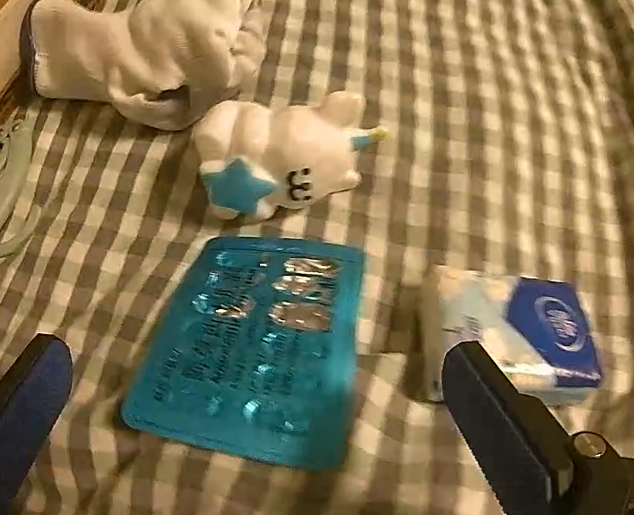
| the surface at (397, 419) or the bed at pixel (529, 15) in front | The surface at (397, 419) |
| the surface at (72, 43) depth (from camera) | 0.189 m |
